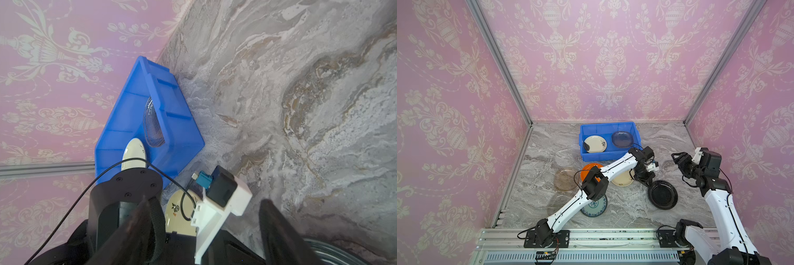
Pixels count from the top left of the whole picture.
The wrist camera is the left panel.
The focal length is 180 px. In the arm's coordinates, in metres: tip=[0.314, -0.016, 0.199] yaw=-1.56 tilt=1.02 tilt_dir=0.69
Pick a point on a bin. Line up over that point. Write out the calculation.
Bin: pixel (168, 108)
Where the gripper would land: (308, 179)
Gap right in the image ≈ -0.213 m
Gap up in the image ≈ 0.114 m
Image right, in the arm's axes = (cos(yaw), sin(yaw)) = (cos(-1.56), sin(-1.56)) = (0.011, -1.000)
Image up, in the arm's axes = (-sin(yaw), cos(yaw)) = (1.000, 0.011)
Move = gap right · image right + gap up · image up = -0.213 · (0.011, -1.000) + 0.114 · (1.000, 0.011) = (0.112, 0.214) m
Goal = tip + move = (0.314, -0.016) + (0.112, 0.214) = (0.426, 0.198) m
Distance to move = √(0.112² + 0.214²) = 0.242 m
Lined up before moving (within 0.02 m)? 0.242 ≥ 0.02, so no
